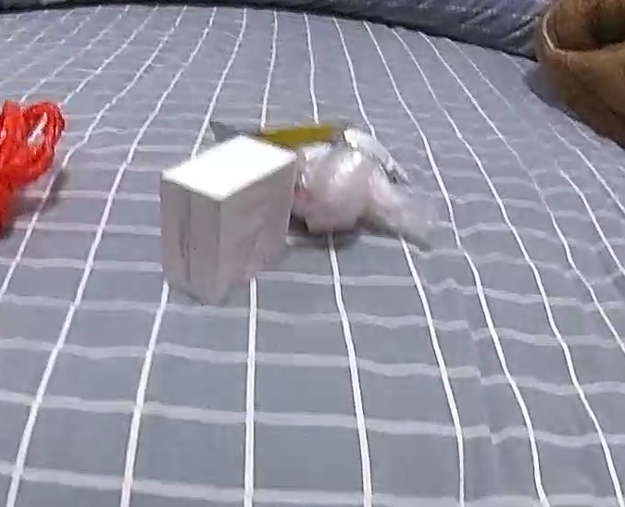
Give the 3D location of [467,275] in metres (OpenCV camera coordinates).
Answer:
(0.101, 0.011, 0.364)

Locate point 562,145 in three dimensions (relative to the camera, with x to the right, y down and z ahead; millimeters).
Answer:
(283, -133, 601)

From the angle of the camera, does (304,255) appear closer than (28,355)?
No

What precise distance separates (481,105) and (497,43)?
1.171 feet

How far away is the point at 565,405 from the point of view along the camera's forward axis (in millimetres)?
286

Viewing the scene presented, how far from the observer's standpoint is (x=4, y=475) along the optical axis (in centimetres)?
20.0

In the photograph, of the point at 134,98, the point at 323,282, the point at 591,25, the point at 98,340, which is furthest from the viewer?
the point at 591,25

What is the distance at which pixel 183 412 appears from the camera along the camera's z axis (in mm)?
236

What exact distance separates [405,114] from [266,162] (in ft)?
1.066

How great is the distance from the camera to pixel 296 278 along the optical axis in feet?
1.091

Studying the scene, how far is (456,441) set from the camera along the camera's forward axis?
0.819ft

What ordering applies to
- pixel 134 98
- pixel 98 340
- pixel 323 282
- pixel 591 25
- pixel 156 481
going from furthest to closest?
pixel 591 25
pixel 134 98
pixel 323 282
pixel 98 340
pixel 156 481

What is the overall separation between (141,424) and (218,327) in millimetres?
73

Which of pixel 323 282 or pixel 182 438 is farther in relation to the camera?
pixel 323 282

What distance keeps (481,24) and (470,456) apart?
86.4cm

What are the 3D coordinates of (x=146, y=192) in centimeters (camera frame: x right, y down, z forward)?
(-11.4, -4.5, 38.8)

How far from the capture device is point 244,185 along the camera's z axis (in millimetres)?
285

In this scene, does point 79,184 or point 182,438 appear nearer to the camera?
point 182,438

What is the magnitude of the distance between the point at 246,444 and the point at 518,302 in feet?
0.682

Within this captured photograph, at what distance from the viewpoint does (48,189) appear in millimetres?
383

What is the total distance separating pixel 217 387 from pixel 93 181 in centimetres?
21.7

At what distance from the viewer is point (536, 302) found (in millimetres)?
355

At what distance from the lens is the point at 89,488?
0.202 metres
